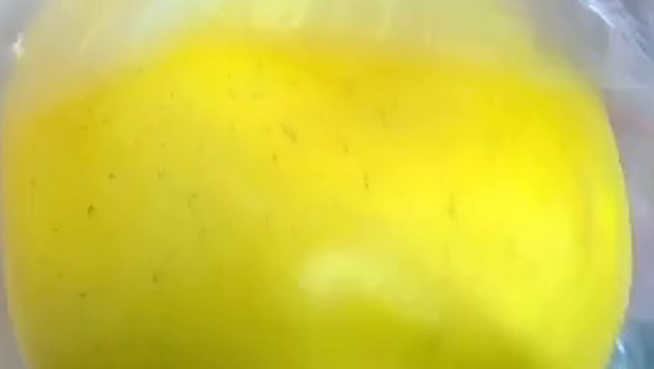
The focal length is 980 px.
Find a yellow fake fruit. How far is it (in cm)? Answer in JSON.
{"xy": [314, 214], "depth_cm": 8.8}
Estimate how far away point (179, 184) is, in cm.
8.9
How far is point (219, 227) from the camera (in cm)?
8.9
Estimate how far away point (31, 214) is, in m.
0.098
